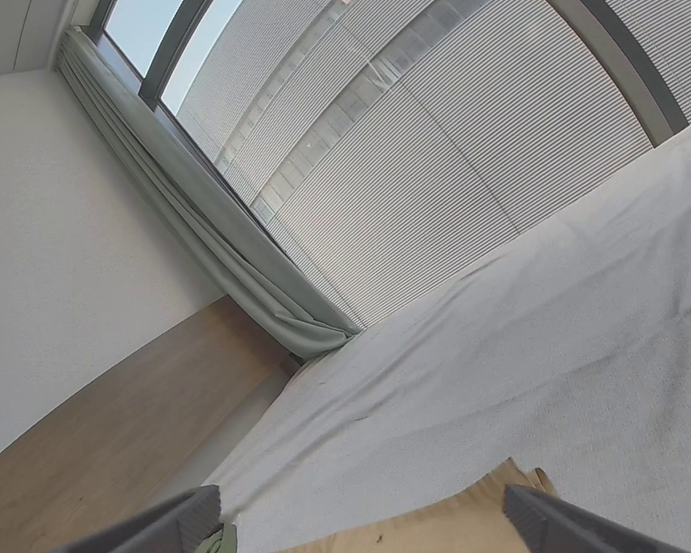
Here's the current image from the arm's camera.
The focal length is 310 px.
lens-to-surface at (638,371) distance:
18.9 centimetres.
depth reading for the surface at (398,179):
107.2 centimetres.
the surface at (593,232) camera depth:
48.7 centimetres.
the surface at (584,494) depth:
13.9 centimetres.
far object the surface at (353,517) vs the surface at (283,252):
The surface at (283,252).
